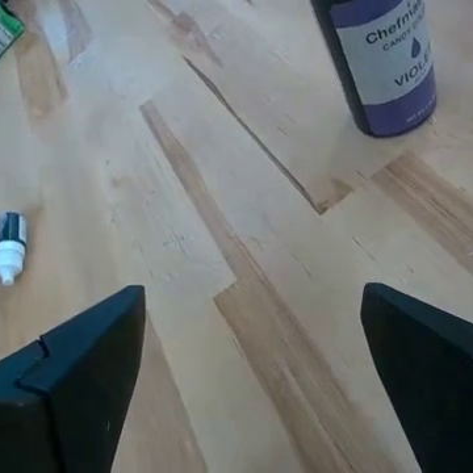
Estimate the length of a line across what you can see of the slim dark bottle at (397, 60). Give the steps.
Real size ≈ 3.3 cm
Endpoints: (336, 71), (431, 55)
Size in the image = √((431 - 336)² + (71 - 55)²) = 96 px
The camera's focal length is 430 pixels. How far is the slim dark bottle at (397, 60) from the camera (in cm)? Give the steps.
Depth = focal length × real size / size in the image = 430 × 3.3 / 96 = 14.8 cm
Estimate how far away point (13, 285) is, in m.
0.258
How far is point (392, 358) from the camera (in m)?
0.093
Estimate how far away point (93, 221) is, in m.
0.249
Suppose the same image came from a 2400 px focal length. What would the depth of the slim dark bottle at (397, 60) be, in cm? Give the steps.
Depth = focal length × real size / size in the image = 2400 × 3.3 / 96 = 82.5 cm
